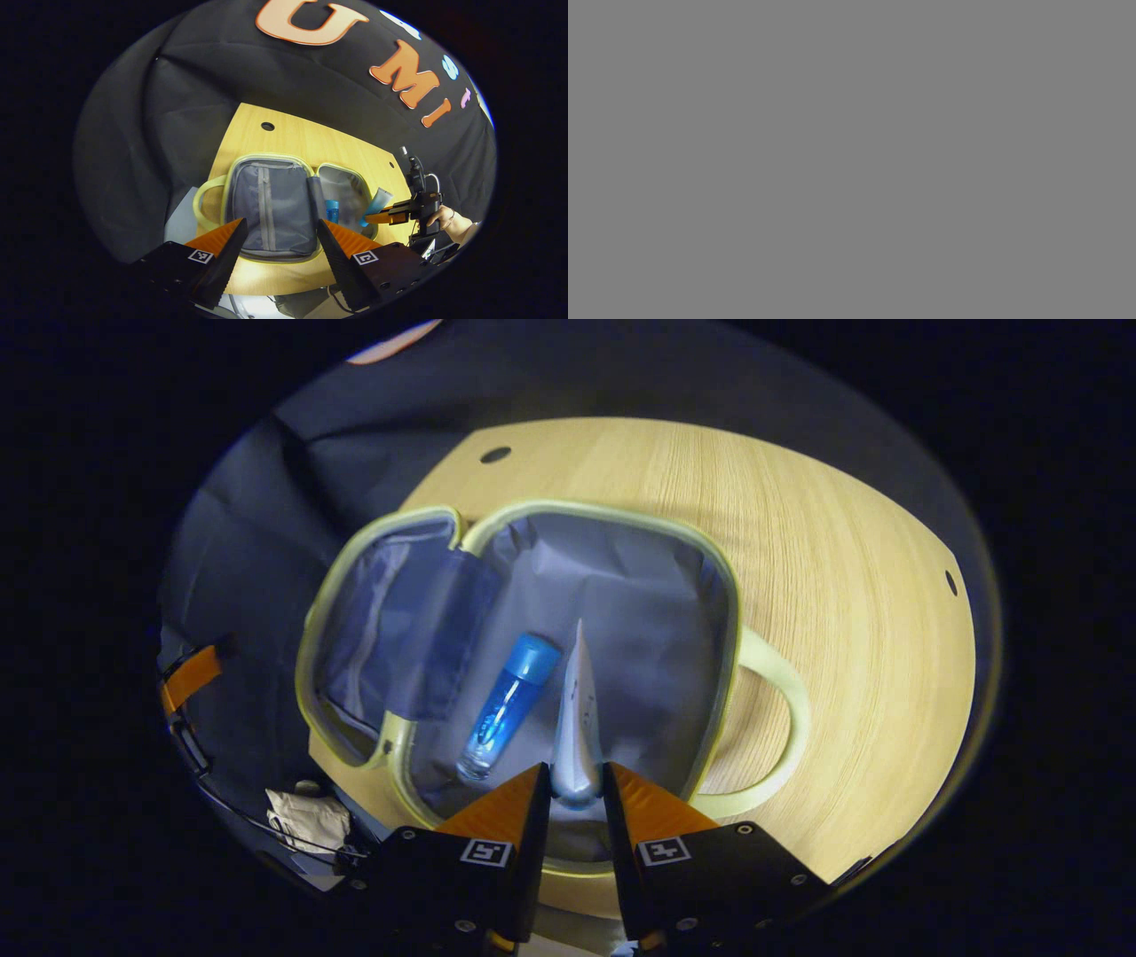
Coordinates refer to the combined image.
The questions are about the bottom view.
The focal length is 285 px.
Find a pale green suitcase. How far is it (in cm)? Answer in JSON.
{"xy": [727, 610], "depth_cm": 15.8}
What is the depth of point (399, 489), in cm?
49.9
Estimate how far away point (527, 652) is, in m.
0.213
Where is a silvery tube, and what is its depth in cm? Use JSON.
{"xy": [575, 717], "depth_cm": 13.8}
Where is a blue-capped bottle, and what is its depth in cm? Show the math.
Pixel: (506, 706)
Edge pixels: (486, 699), (525, 719)
Size in the image = √((525 - 486)² + (719 - 699)²) = 44 px
Physical size ≈ 3.4 cm
Depth = focal length · physical size / size in the image = 285 · 3.4 / 44 = 22.0 cm
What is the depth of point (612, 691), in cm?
21.3
